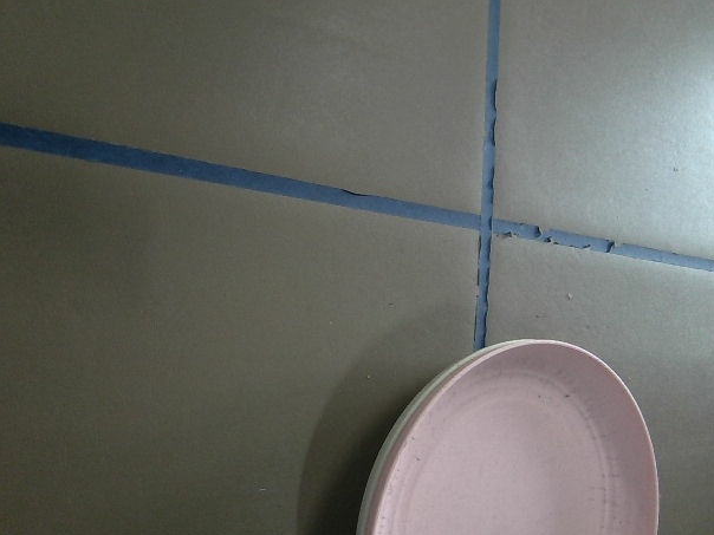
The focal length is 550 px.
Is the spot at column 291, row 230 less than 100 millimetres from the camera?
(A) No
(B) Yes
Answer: A
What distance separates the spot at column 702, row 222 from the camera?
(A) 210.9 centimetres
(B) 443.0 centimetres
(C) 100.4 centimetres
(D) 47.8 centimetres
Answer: D
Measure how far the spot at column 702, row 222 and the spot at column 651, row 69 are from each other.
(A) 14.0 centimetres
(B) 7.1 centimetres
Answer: A
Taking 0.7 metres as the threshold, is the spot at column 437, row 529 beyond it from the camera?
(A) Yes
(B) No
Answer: B
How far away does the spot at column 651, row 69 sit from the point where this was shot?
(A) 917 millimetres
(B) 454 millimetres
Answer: B
